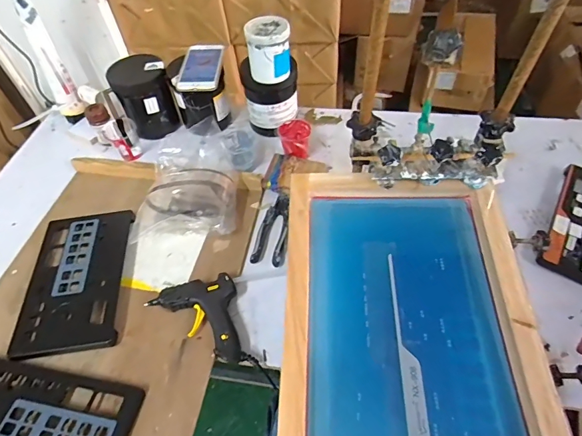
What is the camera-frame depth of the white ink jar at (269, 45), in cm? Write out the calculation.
Edges: (266, 15), (266, 84)
Physical span parallel to the image plane: about 13.1 cm
Apparent span = 84 - 15 = 69 px
Focal length: about 380 px
Distance = focal length * physical span / apparent span = 380 * 13.1 / 69 = 72.1 cm
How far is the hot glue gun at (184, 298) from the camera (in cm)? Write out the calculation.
Edges: (151, 299), (240, 361)
Physical span parallel to the image plane: about 16.6 cm
Apparent span = sqrt((240 - 151)^2 + (361 - 299)^2) = 108 px
Distance = focal length * physical span / apparent span = 380 * 16.6 / 108 = 58.4 cm
